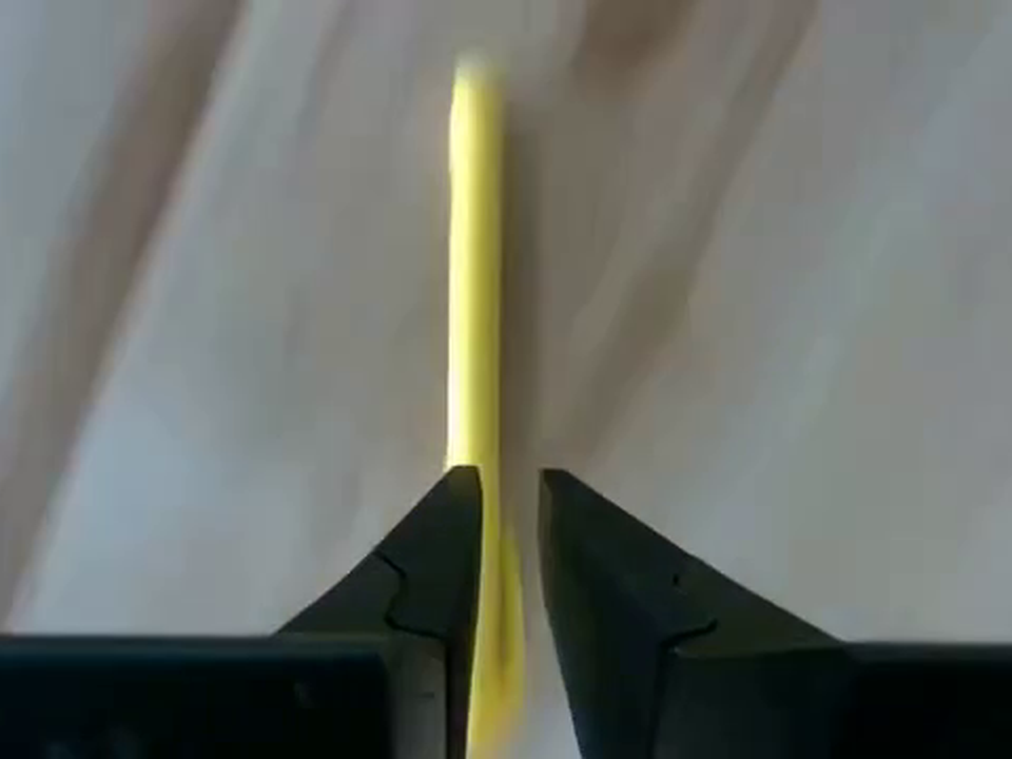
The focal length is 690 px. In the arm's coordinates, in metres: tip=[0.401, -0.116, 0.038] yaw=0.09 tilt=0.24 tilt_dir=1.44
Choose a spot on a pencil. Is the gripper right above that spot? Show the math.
Pencil: pixel (477, 275)
Spot straight below the gripper: (498, 461)
Gap right in the image ≈ -0.005 m
Gap up in the image ≈ 0.037 m
Image right, in the arm's axes = (cos(yaw), sin(yaw)) = (cos(0.09), sin(0.09)) = (0.996, 0.090)
Image up, in the arm's axes = (-sin(yaw), cos(yaw)) = (-0.090, 0.996)
Move = gap right * image right + gap up * image up = -0.005 * (0.996, 0.090) + 0.037 * (-0.090, 0.996) = (-0.008, 0.036) m
Goal = tip + move = (0.401, -0.116) + (-0.008, 0.036) = (0.393, -0.080) m
Length of the move = sqrt((-0.008)^2 + 0.036^2) = 0.037 m
Lined up (within 0.02 m)? 0.037 >= 0.02, so no
